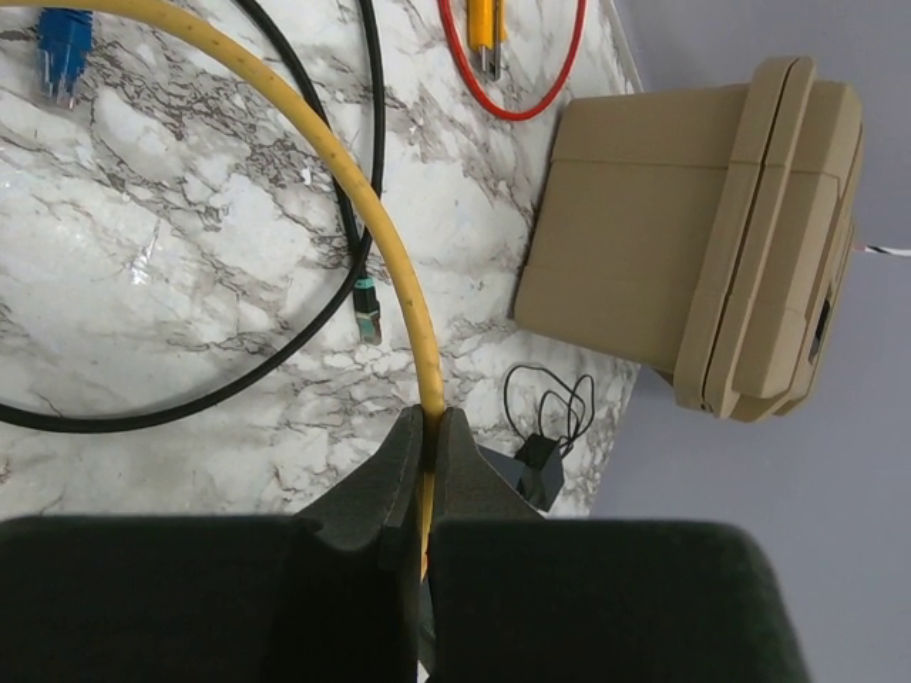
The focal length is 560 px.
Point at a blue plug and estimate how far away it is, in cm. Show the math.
Location: (64, 29)
Edge pixels: (39, 59), (86, 59)
Apparent span = 86 − 39 = 47 px
Real span ≈ 1.6 cm
Distance = focal length × real span ÷ apparent span = 560 × 1.6 ÷ 47 = 19.1 cm
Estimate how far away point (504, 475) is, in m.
0.499
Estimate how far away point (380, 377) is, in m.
0.376
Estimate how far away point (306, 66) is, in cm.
27.6
